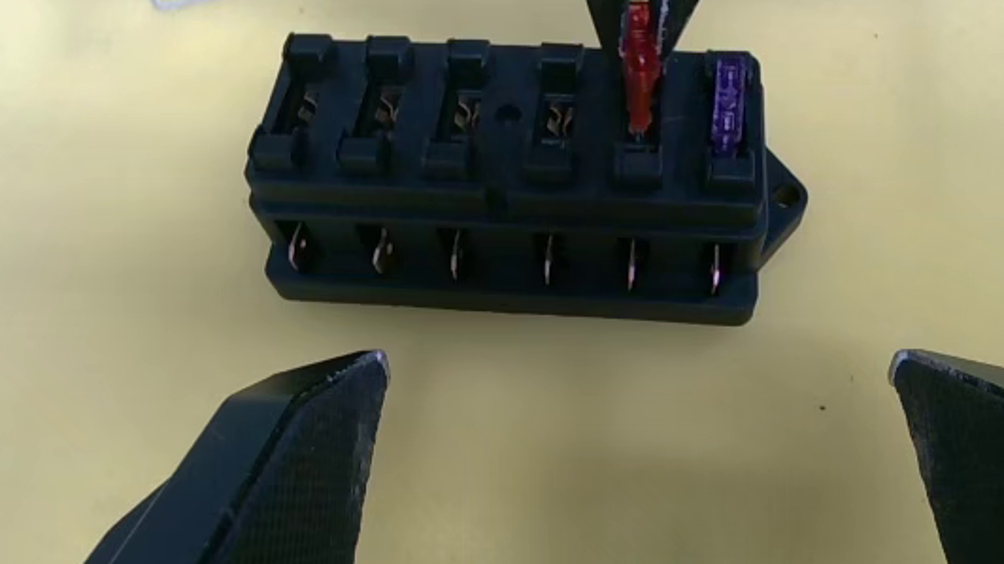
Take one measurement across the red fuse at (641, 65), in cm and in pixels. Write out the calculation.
True span ~ 2.0 cm
Edges: (635, 0), (648, 128)
Span in pixels = sqrt((648 - 635)**2 + (128 - 0)**2) = 129 px
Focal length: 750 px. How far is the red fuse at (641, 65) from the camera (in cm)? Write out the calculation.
Distance = focal length * true span / span in pixels = 750 * 2.0 / 129 = 11.6 cm
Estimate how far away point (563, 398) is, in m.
0.132
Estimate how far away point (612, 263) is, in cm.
13.0
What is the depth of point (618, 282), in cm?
13.1
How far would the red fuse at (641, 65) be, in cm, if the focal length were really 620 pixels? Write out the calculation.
Distance = focal length * true span / span in pixels = 620 * 2.0 / 129 = 9.6 cm
